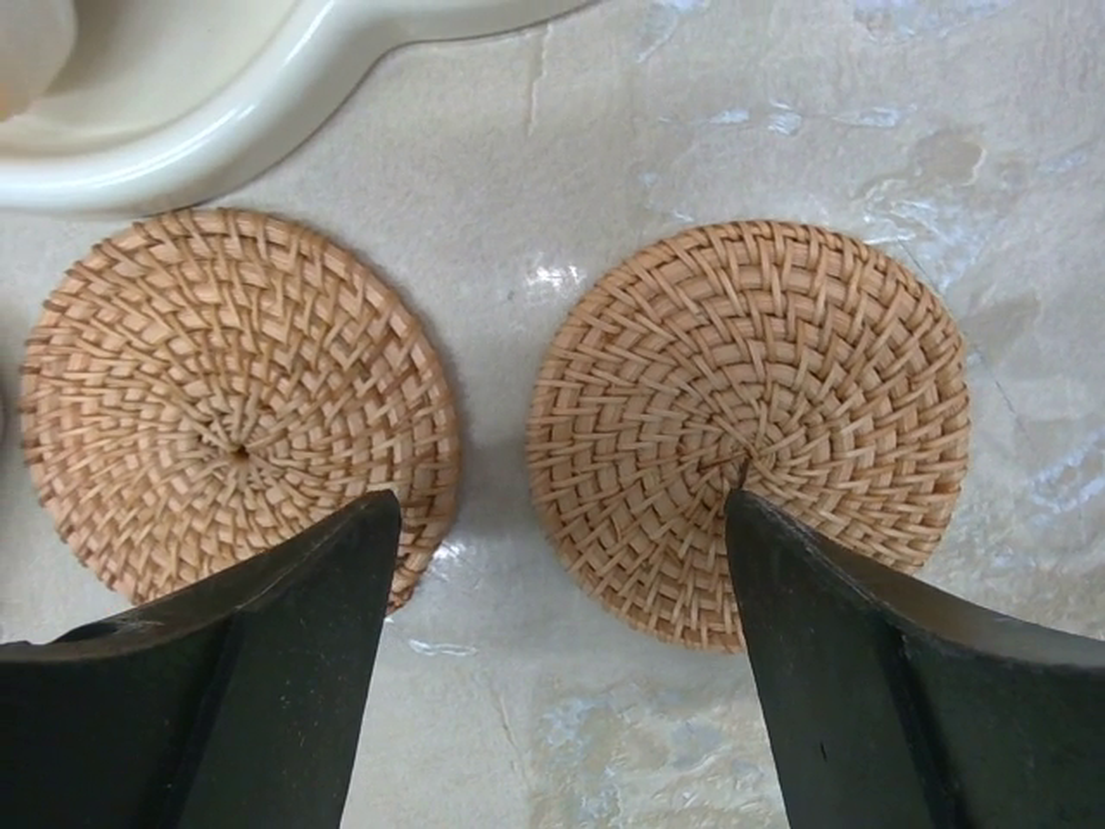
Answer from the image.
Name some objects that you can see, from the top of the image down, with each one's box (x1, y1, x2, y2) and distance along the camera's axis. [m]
1. white ceramic tray: [0, 0, 589, 216]; 0.138 m
2. round woven rattan coaster: [21, 211, 459, 610]; 0.155 m
3. round woven rattan coaster: [527, 221, 969, 651]; 0.144 m

